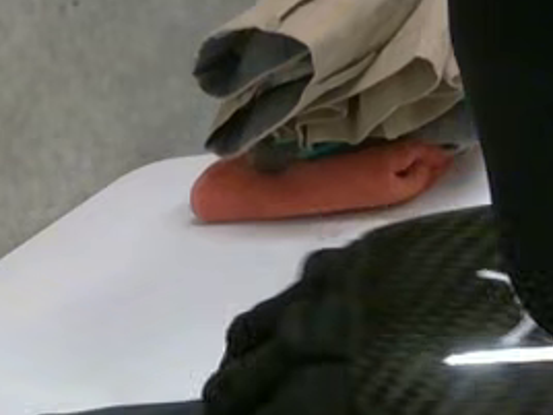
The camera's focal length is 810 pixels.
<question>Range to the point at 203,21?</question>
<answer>113.6cm</answer>
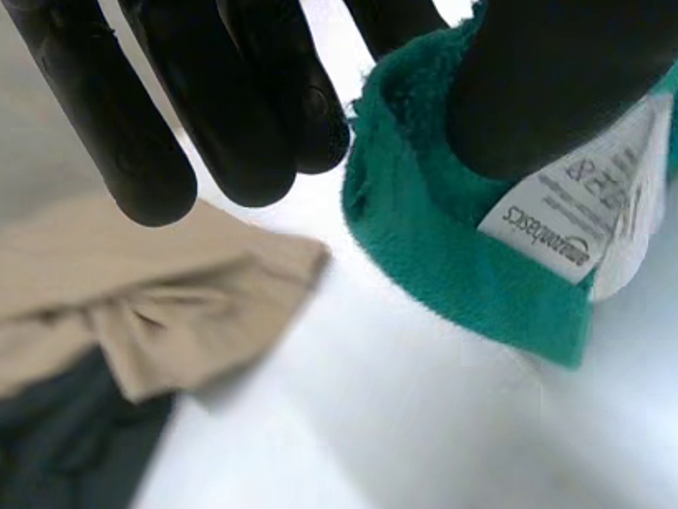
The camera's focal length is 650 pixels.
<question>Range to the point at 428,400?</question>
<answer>32.7cm</answer>
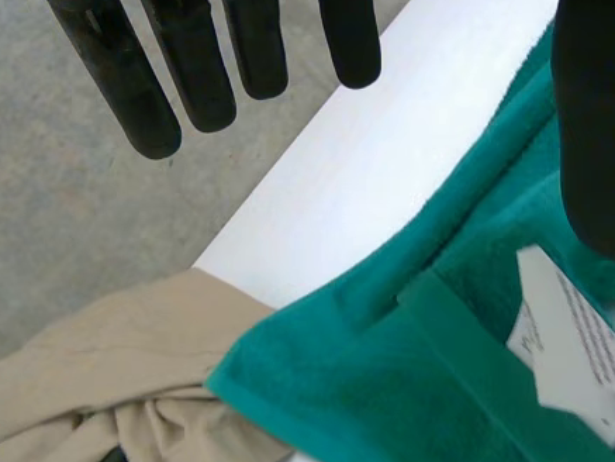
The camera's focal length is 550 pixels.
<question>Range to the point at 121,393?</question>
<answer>35.2cm</answer>
